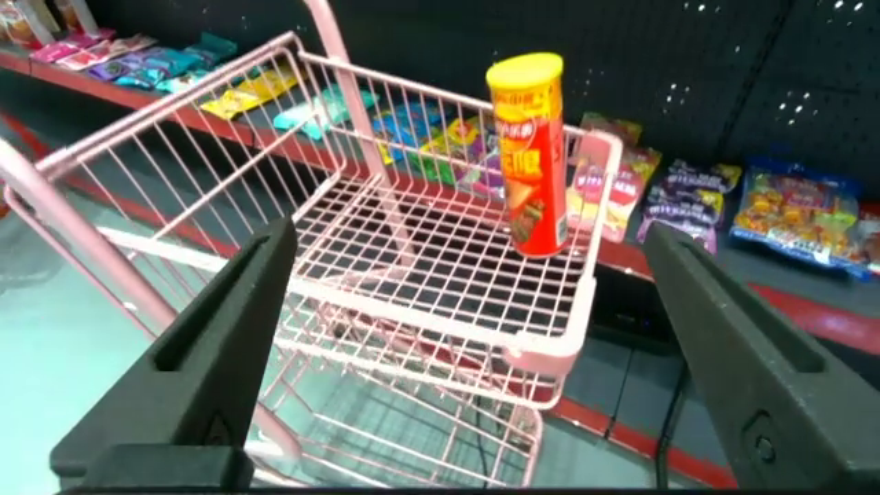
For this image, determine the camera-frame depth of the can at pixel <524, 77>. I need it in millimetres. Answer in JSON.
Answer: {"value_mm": 395}
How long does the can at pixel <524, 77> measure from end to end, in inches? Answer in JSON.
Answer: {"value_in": 8.2}
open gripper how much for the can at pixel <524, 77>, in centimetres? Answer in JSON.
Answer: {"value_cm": 6.0}
